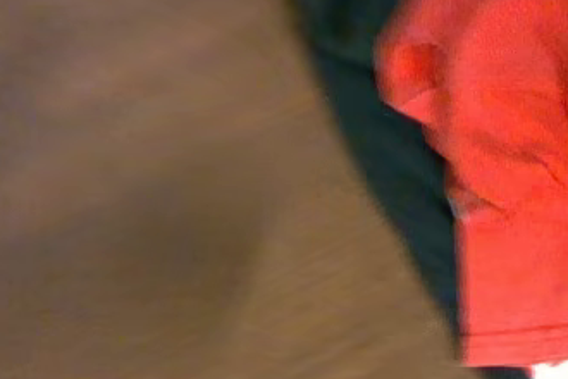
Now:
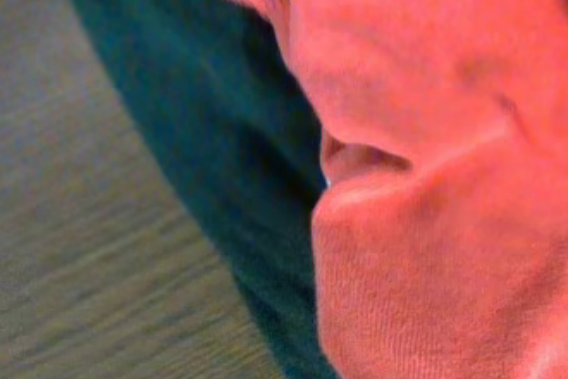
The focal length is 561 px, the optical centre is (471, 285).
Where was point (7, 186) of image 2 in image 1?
[320, 203]
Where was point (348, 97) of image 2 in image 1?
[481, 160]
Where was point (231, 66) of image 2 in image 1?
[421, 149]
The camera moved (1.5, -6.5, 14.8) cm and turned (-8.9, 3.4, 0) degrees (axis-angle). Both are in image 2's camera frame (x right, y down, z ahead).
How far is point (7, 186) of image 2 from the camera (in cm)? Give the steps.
Match in image 1: (320, 203)
Lens distortion: too large to triangulate
Depth by eye ≈ 13.4 cm
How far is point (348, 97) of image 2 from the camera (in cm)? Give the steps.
Match in image 1: (481, 160)
Lens distortion: small
Corrected for the turn = (481, 160) rotated by (8.9, -3.4, 0) degrees = (447, 64)
Shift in x = 447 − 348 = 99 px
Pixels from centre = 447 − 471 = -24 px
Depth = (focal length × move right − pixels from centre × move ahead) ÷ shift = (561 × 1.5 − (-24) × 14.8) ÷ 99 = (841.5 − (-355.2)) ÷ 99 = 1196.7 ÷ 99 = 12.1 cm
